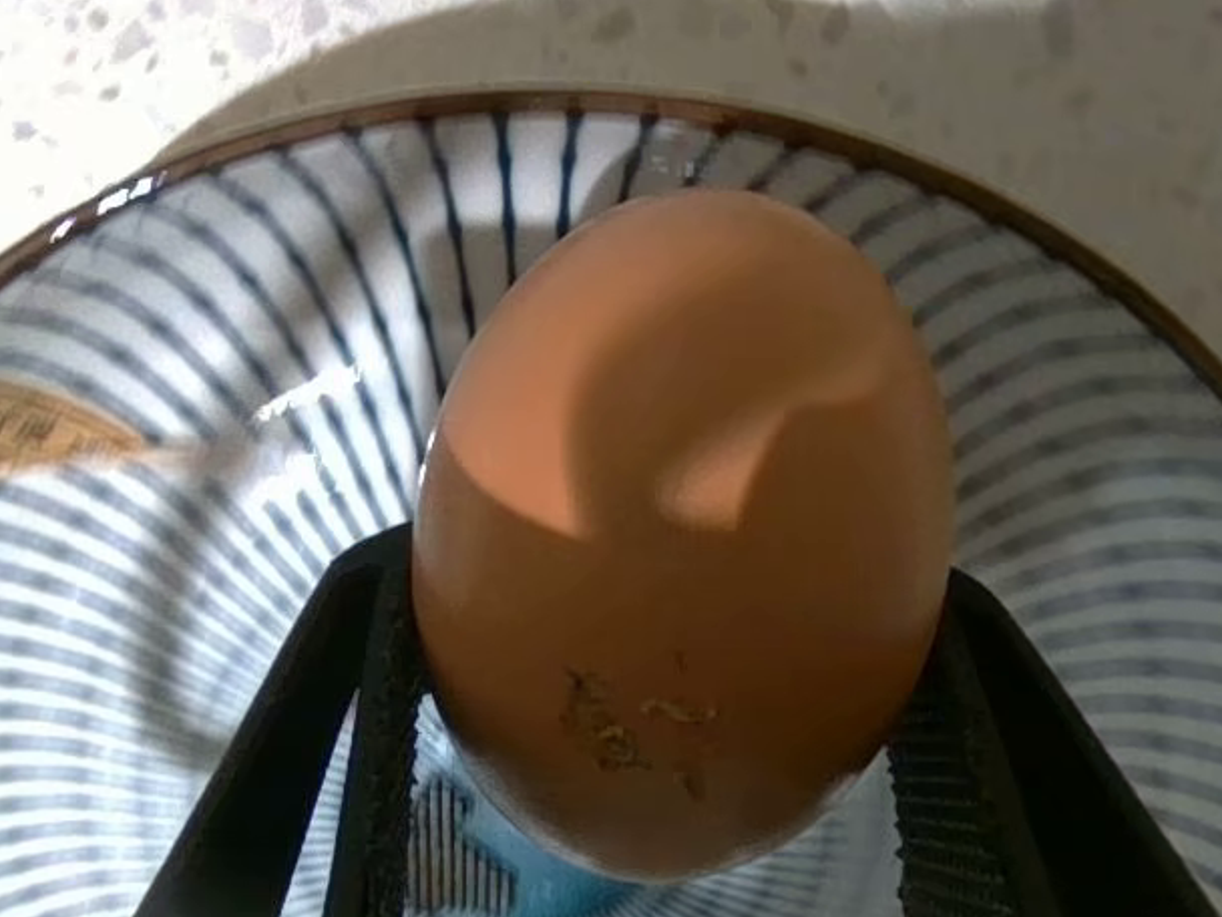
further back: the blue-striped bowl or the pinkish-brown egg	blue-striped bowl
width of the pinkish-brown egg (centimeters)	4.3
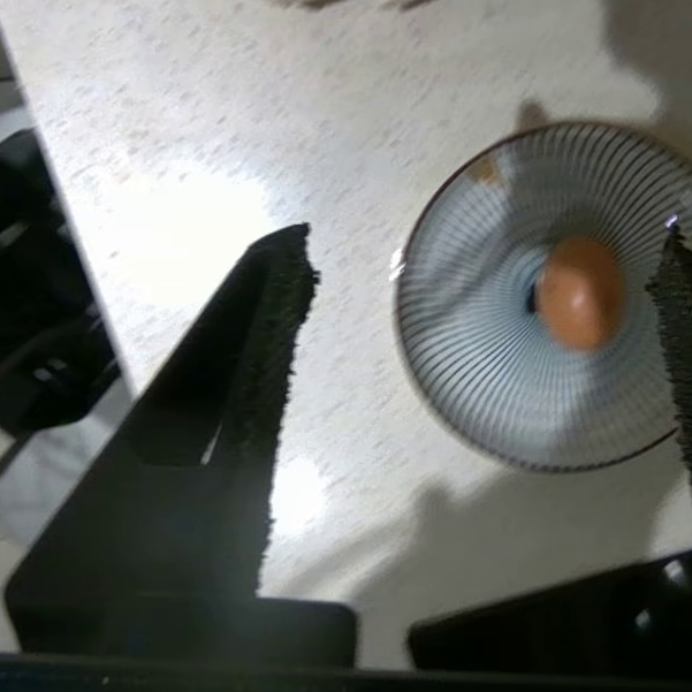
width of the egg (centimeters)	4.3
